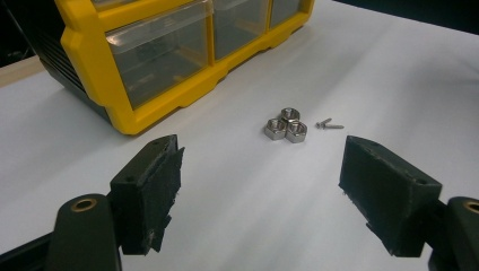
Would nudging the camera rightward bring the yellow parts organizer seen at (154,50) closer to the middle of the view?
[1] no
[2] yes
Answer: [1] no
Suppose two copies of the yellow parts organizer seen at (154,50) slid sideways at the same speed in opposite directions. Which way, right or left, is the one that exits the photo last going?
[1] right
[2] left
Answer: [1] right
